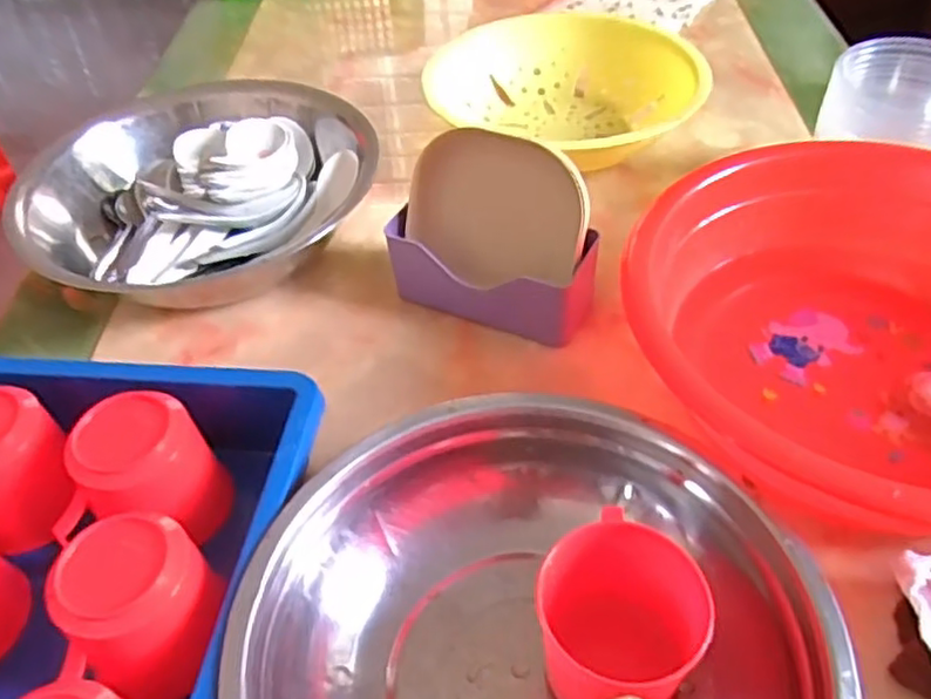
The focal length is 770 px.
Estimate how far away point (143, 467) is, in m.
0.395
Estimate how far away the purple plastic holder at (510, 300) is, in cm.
56.1
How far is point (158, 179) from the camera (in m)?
0.580
